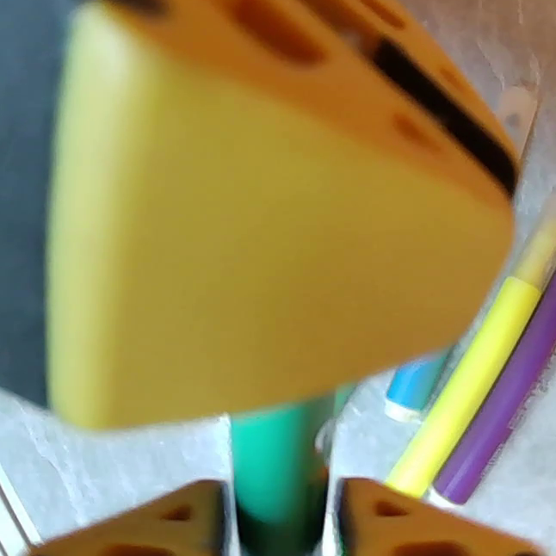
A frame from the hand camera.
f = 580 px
In the camera's image, would moving the blue pen at (412, 385) straight to the left head it toward the purple pen at (520, 385)?
=> No
Scanning the picture left to right like English text, which would you reach first, the purple pen at (520, 385) or the blue pen at (412, 385)?
=> The blue pen
